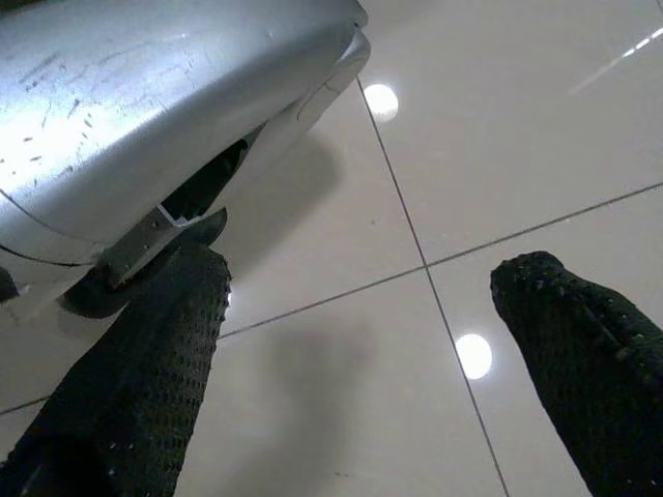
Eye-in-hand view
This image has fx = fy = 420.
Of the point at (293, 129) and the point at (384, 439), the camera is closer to the point at (293, 129).
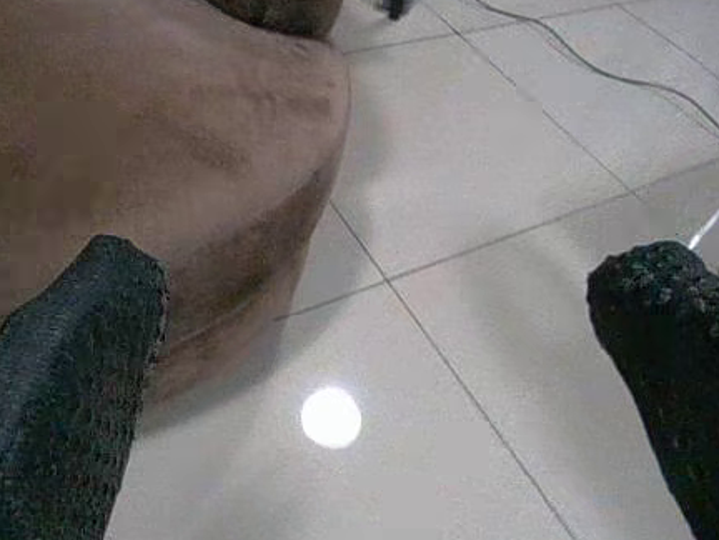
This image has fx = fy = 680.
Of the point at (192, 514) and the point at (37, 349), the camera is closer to the point at (37, 349).
